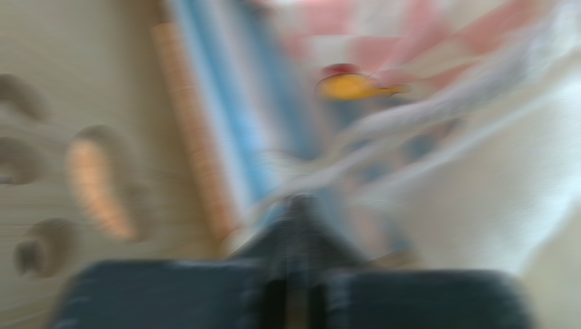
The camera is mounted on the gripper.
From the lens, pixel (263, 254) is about 82 millimetres away.
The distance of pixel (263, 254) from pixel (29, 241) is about 58 millimetres.
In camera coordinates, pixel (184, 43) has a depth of 218 millimetres.
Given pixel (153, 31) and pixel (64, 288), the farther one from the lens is pixel (153, 31).
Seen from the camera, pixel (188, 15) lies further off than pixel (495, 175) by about 125 millimetres.
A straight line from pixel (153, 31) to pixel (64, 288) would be 231 millimetres long.
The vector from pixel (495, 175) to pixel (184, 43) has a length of 205 millimetres.
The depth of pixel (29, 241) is 79 millimetres.
